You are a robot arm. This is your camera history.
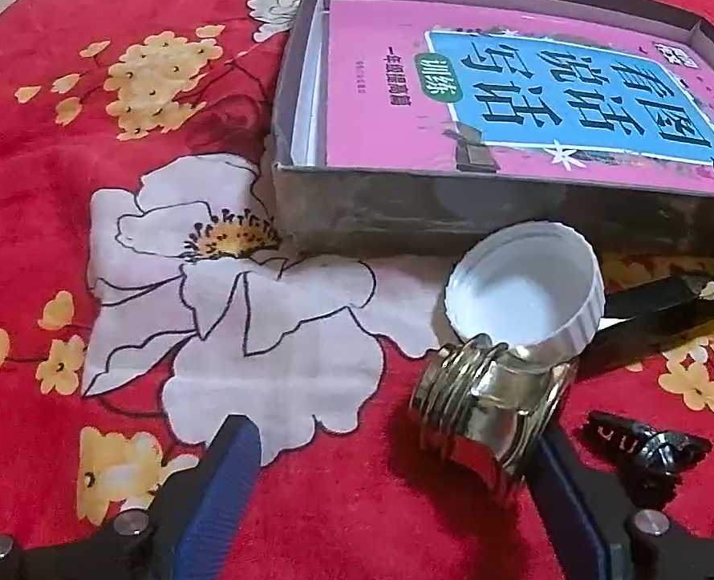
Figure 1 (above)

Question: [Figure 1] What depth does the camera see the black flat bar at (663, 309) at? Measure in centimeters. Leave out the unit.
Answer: 14.5

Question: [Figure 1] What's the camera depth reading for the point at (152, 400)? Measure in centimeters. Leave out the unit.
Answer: 12.9

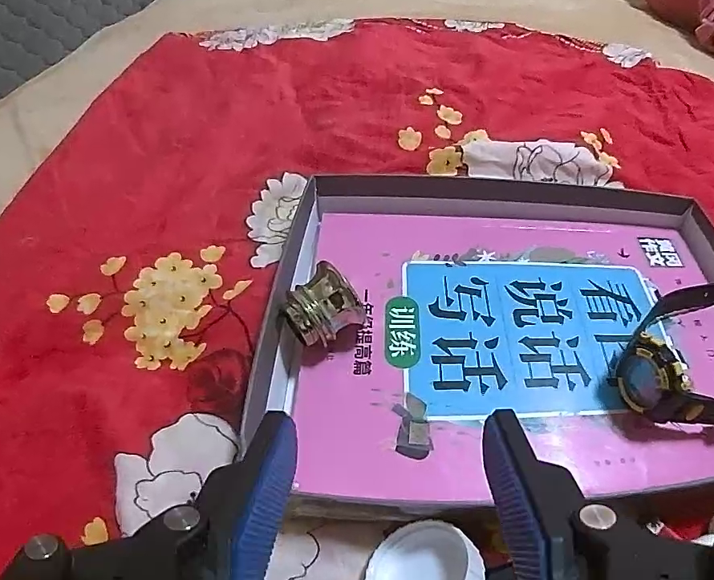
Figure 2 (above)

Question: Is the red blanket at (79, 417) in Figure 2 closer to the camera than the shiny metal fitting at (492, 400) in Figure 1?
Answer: No

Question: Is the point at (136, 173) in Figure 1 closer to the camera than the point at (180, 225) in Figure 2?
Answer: Yes

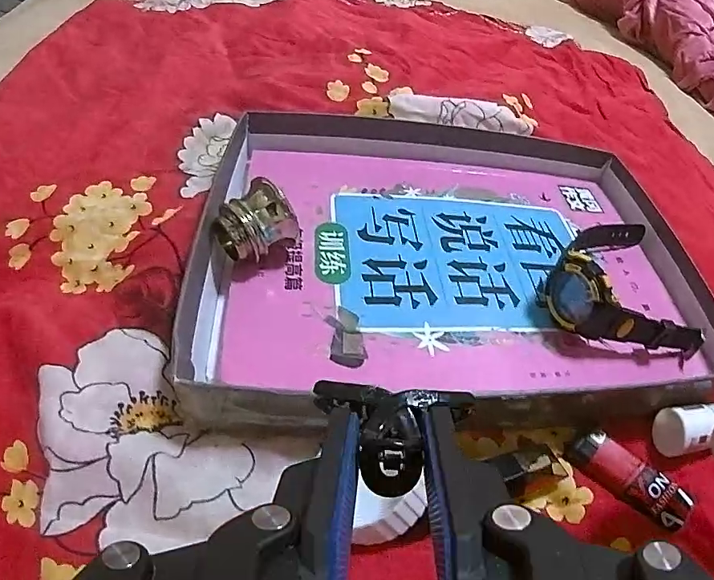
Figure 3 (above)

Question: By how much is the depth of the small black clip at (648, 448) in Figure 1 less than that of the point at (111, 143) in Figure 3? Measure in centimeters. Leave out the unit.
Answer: 21.5

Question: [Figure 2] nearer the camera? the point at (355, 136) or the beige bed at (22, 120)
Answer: point at (355, 136)

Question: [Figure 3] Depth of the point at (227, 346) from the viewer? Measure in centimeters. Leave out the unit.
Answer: 22.9

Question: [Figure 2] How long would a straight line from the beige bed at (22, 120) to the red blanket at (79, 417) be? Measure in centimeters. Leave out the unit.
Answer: 48.3

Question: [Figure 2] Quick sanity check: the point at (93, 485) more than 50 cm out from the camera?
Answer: No

